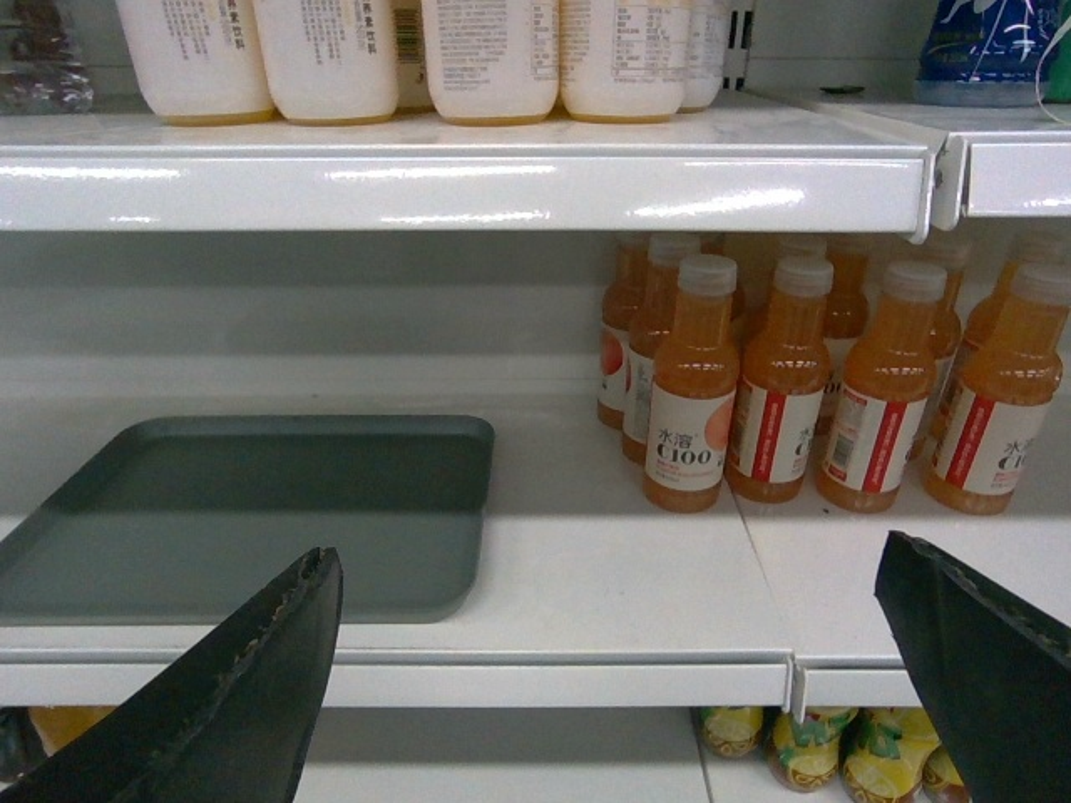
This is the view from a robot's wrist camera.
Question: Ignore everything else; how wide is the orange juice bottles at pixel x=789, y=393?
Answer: around 6.3 centimetres

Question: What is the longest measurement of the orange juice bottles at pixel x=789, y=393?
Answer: around 19.7 centimetres

